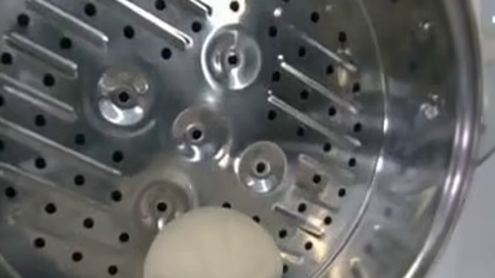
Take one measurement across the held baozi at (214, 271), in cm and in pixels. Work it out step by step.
Physical span ≈ 7.2 cm
Edges: (144, 270), (282, 272)
Span in the image = √((282 - 144)² + (272 - 270)²) = 138 px
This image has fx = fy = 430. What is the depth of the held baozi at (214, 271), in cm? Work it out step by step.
Depth = focal length · physical span / span in the image = 430 · 7.2 / 138 = 22.4 cm
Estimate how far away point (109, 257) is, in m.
0.28
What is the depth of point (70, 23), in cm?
23.9
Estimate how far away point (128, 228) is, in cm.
27.8
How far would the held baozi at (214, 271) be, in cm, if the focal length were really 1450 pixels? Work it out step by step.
Depth = focal length · physical span / span in the image = 1450 · 7.2 / 138 = 75.7 cm
